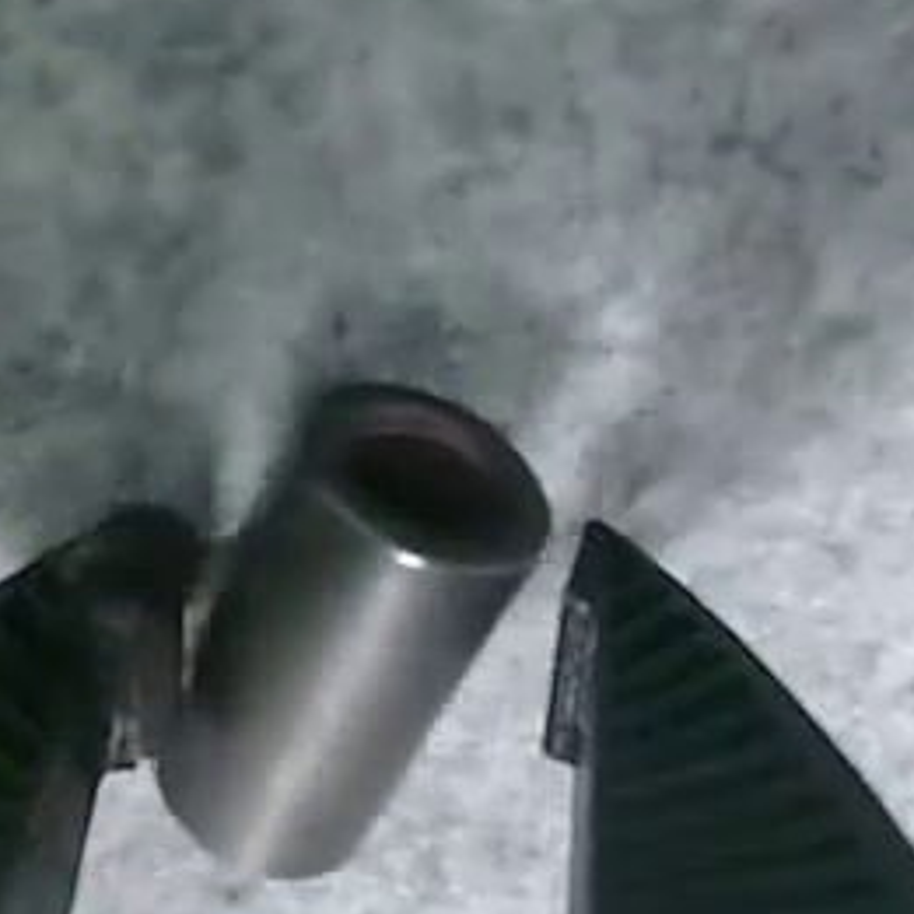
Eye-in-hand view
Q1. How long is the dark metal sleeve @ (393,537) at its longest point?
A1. 35 mm

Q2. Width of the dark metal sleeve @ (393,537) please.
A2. 17 mm

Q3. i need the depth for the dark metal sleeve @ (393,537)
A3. 96 mm

